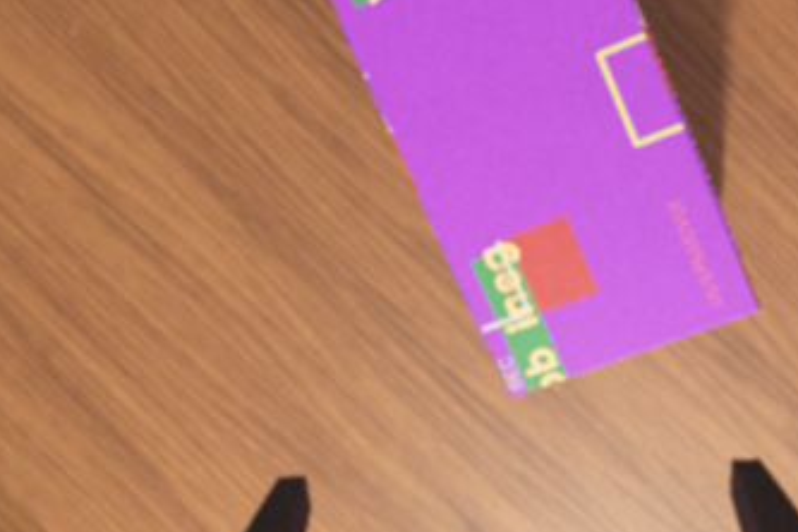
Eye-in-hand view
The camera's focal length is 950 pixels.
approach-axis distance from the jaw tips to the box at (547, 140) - 8.8 centimeters
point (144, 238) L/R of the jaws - left
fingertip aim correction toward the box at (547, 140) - right: 0.9 centimeters, up: 1.3 centimeters
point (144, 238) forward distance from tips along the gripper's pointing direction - 18.2 centimeters
